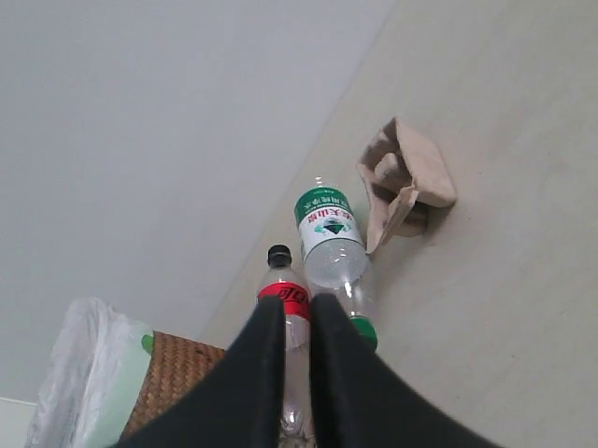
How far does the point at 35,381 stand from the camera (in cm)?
97.2

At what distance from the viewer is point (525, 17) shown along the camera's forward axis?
1.205 ft

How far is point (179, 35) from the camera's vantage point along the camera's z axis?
592mm

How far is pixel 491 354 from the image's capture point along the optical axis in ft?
0.957

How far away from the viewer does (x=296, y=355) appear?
49.0cm

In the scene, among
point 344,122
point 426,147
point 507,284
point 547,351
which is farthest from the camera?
point 344,122

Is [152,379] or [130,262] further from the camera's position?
[130,262]

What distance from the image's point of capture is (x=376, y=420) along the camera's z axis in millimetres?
66

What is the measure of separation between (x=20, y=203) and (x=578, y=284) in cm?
73.9

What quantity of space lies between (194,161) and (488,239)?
0.484 metres

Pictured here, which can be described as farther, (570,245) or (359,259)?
(359,259)

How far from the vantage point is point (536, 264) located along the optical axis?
28.3 centimetres

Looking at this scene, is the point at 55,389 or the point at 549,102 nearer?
the point at 549,102

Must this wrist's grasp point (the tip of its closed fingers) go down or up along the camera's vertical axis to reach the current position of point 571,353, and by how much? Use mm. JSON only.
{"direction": "down", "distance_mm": 47}

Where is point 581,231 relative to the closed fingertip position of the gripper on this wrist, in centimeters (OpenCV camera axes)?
(16.1, -1.7, 14.3)

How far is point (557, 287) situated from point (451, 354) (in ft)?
0.296

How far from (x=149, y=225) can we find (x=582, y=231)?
2.122 ft

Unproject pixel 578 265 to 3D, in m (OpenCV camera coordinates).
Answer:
(0.156, 0.034, 0.259)

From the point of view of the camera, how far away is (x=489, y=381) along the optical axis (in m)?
0.288

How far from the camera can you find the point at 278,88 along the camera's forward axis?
648mm

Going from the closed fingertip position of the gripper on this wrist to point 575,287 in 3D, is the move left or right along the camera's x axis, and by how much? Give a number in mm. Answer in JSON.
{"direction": "right", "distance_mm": 153}

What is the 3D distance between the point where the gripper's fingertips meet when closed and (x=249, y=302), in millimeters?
639

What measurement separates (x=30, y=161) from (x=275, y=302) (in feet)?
2.241

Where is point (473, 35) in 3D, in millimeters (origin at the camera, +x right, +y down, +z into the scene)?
(160, -154, 423)

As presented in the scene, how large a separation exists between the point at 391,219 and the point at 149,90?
16.90 inches

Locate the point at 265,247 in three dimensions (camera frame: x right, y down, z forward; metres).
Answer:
(-0.053, 0.071, 0.764)

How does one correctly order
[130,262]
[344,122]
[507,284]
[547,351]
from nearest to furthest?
[547,351]
[507,284]
[344,122]
[130,262]
